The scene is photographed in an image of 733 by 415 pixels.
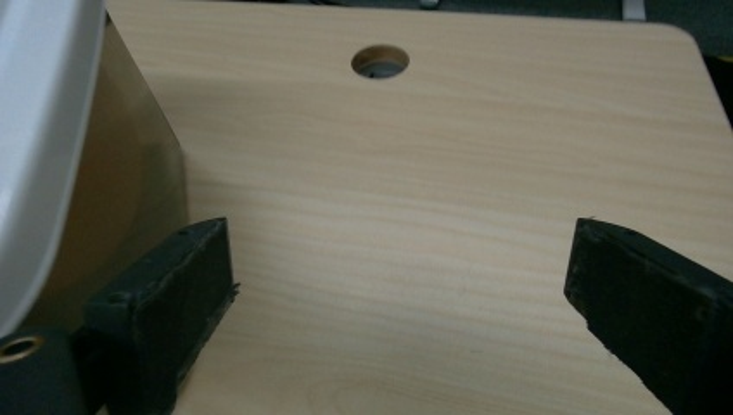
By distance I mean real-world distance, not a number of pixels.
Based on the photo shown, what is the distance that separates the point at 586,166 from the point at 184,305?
0.830 feet

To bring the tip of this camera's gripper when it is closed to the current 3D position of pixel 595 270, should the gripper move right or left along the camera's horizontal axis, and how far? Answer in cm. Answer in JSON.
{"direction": "right", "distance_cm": 4.2}

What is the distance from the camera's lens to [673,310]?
6.5 cm

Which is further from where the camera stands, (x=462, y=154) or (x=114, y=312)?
(x=462, y=154)

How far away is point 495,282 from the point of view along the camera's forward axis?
204mm

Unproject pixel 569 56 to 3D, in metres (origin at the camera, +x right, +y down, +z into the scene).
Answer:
(0.169, -0.125, 0.309)

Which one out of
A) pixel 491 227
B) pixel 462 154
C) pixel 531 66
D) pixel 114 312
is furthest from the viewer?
pixel 531 66

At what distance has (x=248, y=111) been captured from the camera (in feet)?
0.982

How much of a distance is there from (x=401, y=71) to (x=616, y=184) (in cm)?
18.9

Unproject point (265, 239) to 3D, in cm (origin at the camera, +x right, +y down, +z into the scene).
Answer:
(-6.1, 2.0, 23.0)

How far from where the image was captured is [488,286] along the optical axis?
0.667 ft

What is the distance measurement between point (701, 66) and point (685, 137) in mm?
85

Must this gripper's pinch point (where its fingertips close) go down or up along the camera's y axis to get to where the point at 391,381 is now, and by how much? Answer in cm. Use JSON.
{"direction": "down", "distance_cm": 7.7}

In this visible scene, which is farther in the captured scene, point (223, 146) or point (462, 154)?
point (223, 146)

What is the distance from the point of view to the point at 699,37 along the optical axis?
1.324 m

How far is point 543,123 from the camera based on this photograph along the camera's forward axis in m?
0.268

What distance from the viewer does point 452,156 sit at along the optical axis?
0.257 meters

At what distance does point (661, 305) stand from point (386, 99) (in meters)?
0.252

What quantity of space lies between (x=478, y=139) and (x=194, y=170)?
20.3 centimetres

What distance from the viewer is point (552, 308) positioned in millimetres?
194

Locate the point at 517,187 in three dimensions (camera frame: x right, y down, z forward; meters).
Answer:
(0.097, -0.012, 0.239)

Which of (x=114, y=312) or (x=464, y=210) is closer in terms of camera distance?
(x=114, y=312)

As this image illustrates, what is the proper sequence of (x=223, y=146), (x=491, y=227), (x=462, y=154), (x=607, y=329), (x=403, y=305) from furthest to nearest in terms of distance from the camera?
(x=223, y=146), (x=462, y=154), (x=491, y=227), (x=403, y=305), (x=607, y=329)

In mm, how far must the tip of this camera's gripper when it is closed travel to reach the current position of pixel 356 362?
103

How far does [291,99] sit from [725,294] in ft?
0.949

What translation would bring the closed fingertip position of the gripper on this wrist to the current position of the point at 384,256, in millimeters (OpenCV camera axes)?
(2, 22, 106)

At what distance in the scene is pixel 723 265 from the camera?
0.200 metres
